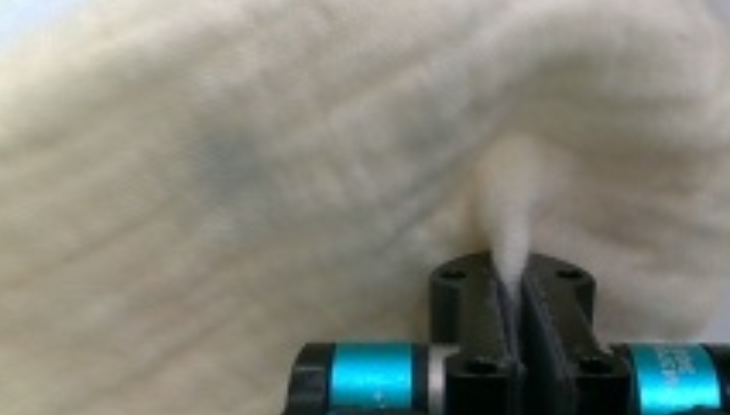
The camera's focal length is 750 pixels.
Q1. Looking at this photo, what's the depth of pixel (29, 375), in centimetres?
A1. The camera is 14.0 cm from pixel (29, 375).

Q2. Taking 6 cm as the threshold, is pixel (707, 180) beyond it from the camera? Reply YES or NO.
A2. YES

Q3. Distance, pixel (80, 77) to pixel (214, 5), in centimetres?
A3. Estimated: 2.5 cm.

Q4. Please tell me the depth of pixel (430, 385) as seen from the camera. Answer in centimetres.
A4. 8.2 cm, roughly.

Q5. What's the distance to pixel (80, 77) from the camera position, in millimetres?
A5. The camera is 127 mm from pixel (80, 77).

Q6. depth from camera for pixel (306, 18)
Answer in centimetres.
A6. It's 13.4 cm away.

